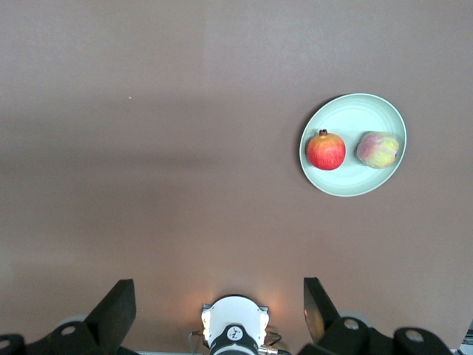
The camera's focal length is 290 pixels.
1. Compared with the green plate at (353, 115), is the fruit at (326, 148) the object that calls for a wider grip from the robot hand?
No
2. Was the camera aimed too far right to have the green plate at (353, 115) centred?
No
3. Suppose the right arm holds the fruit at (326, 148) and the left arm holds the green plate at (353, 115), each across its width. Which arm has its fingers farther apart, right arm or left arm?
Left arm
